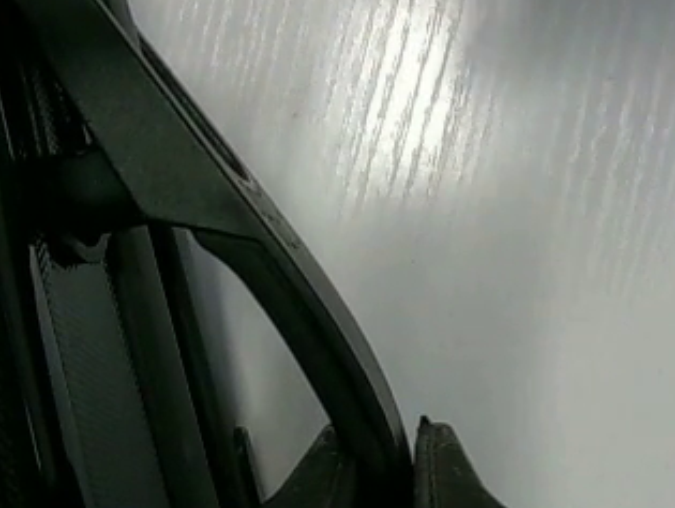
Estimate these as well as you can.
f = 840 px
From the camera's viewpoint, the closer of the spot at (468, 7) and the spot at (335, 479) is the spot at (335, 479).
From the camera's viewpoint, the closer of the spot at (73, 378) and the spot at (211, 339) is the spot at (73, 378).
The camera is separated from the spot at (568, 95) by 7.9 inches.
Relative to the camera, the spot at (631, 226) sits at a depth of 7.8 inches.
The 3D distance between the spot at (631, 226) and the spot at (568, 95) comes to 1.4 inches.
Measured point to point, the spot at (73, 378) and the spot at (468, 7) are 4.9 inches apart.
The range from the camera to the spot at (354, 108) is 8.0 inches.
